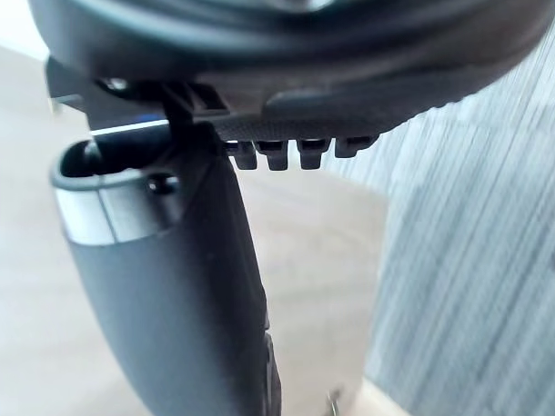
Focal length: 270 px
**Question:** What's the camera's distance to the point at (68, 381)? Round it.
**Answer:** around 8 in

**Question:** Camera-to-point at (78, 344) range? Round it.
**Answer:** around 8 in

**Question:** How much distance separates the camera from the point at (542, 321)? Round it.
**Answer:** around 17 in

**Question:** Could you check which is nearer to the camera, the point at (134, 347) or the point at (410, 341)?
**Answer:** the point at (134, 347)

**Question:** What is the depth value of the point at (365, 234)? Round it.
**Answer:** around 20 in

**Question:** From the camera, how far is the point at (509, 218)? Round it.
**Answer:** around 19 in

